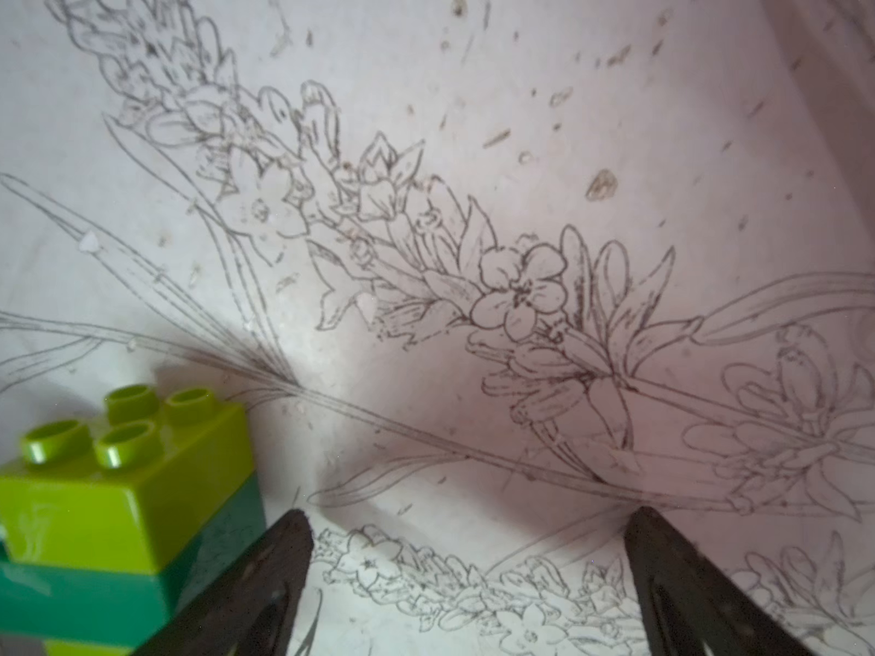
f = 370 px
I need to move sideways to line up with the lime brick at x=114, y=486, and the move is 6.6 centimeters to the left.
The up/down move of the end effector in its own frame that lines it up with the lime brick at x=114, y=486 is 3.2 centimeters up.
